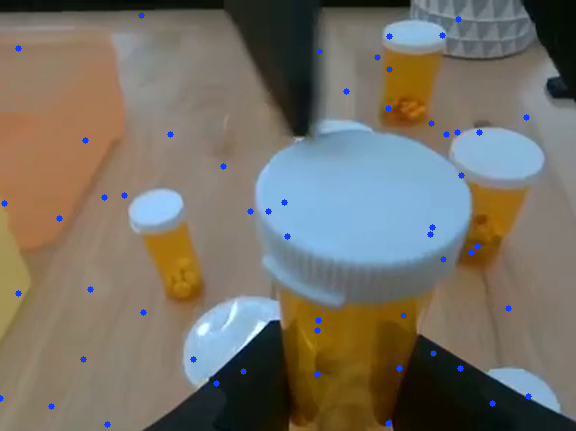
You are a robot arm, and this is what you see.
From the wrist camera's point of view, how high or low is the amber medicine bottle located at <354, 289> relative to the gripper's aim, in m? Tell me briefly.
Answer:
Target offset 0.033 m up.
